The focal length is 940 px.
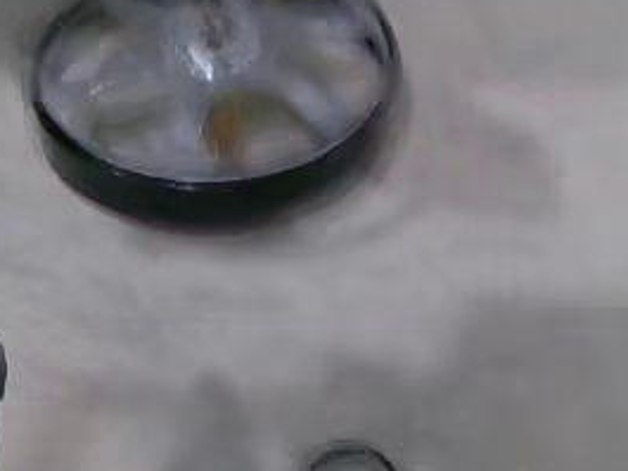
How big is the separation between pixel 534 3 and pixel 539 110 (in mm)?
42

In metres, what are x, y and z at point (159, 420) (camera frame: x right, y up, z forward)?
(-0.028, -0.033, 0.166)

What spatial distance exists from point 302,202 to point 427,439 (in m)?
0.06

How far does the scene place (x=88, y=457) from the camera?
161 mm

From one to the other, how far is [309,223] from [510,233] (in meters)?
0.04

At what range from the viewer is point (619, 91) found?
0.740 feet

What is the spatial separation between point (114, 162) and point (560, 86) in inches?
4.18

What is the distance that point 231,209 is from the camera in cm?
19.2

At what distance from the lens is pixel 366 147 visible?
0.21 meters

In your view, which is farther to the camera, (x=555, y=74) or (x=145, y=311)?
(x=555, y=74)

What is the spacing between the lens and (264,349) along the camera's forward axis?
0.579ft

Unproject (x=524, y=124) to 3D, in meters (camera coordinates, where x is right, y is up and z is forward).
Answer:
(0.047, 0.025, 0.218)

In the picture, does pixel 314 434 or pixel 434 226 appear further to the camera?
pixel 434 226

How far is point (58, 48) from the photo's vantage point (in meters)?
0.22

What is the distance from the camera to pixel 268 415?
167 millimetres

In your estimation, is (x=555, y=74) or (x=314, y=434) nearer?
(x=314, y=434)

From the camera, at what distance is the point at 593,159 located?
21.0 centimetres

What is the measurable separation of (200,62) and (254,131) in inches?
0.87

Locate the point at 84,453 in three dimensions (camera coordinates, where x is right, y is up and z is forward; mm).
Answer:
(-41, -39, 161)

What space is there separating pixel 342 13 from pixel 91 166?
2.70 inches

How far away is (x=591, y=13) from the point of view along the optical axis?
0.24 metres
